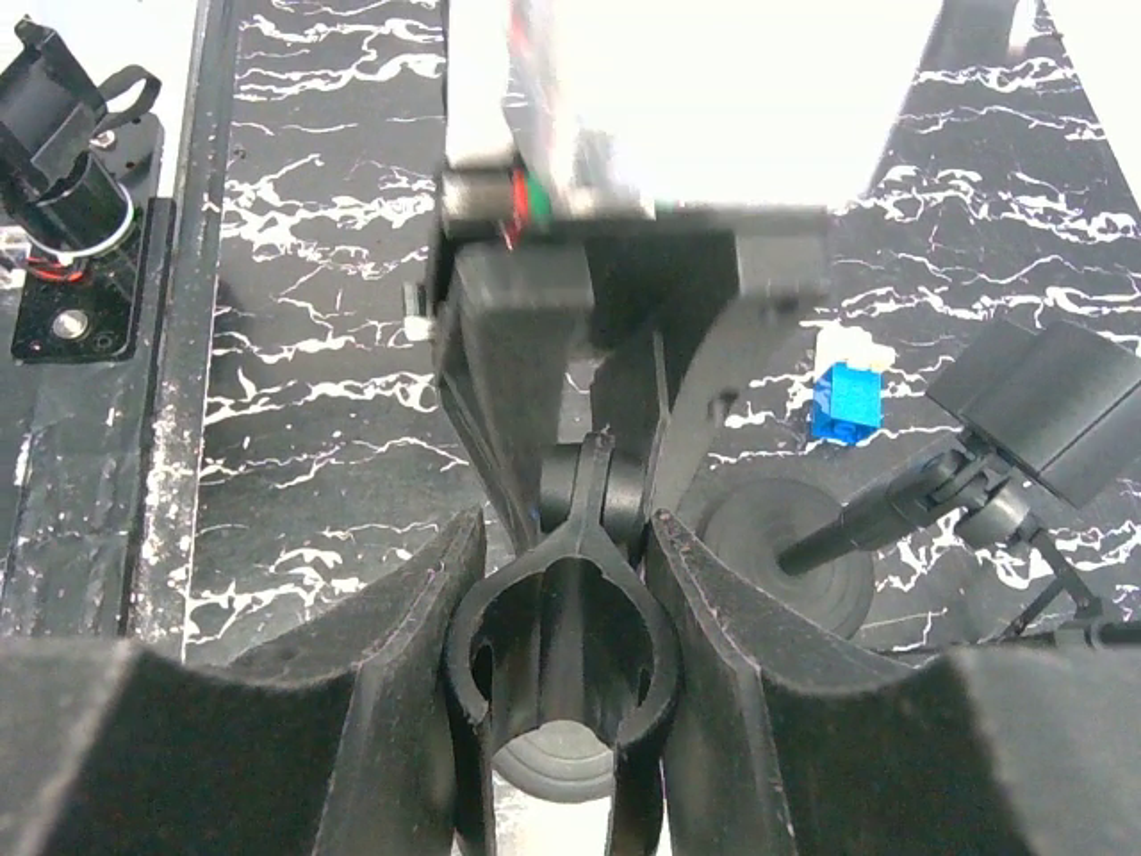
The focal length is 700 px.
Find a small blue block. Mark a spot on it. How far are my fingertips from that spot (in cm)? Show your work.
Where the fingertips would meet: pixel (564, 528), depth ≈ 14.9 cm
Small blue block: pixel (845, 396), depth ≈ 42.5 cm
Forward = object depth - fingertip depth = 42.5 - 14.9 = 27.6 cm
Right of the fingertips ≈ 16.9 cm
Down from the fingertips ≈ -4.3 cm
Distance = sqrt(forward^2 + right^2 + down^2) = sqrt(27.6^2 + 16.9^2 + (-4.3)^2) = 32.6 cm
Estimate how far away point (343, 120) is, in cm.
51.2
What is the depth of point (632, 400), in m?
0.171
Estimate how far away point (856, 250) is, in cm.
50.2
